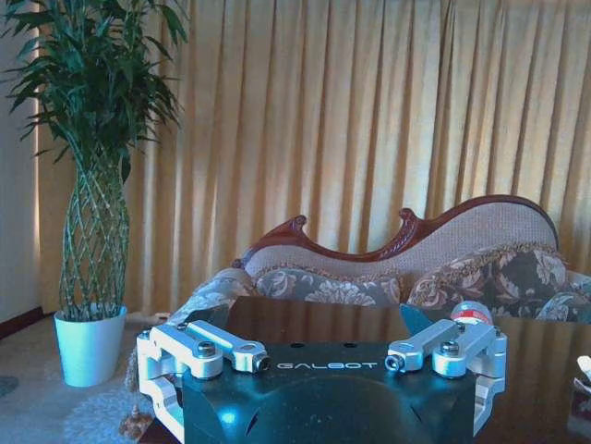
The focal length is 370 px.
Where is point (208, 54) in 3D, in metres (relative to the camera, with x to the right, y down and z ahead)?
(-0.586, -1.120, 2.370)

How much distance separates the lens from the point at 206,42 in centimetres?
236.2

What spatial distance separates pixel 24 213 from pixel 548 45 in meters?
3.573

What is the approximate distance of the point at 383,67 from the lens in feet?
7.724

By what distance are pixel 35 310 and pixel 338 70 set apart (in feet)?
8.596

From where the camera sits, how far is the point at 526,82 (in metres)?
2.370

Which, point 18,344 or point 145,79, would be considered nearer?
point 145,79

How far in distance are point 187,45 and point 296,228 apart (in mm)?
1449

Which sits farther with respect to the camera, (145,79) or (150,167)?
(150,167)

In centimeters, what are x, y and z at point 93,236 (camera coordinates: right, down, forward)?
(-102.5, 5.5, 181.6)

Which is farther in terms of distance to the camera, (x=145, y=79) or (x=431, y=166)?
(x=431, y=166)

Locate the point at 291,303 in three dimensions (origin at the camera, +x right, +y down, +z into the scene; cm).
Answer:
(-1.3, 16.0, 74.3)

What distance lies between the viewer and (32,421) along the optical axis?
152.8cm

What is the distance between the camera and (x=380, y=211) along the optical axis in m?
2.434

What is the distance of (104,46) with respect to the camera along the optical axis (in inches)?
63.52

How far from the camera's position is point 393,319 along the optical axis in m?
0.693

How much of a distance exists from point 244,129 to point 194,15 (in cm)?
79.9

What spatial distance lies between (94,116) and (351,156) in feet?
4.897

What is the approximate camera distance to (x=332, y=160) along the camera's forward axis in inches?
94.96

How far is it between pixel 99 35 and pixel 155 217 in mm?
1187

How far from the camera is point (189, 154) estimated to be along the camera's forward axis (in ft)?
8.013
